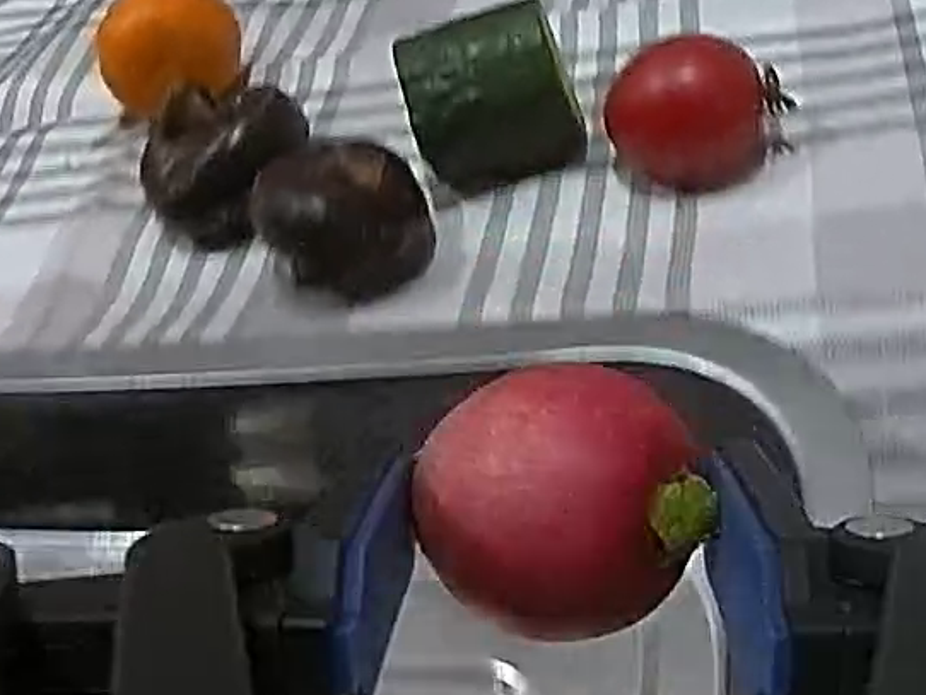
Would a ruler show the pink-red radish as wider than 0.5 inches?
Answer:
yes
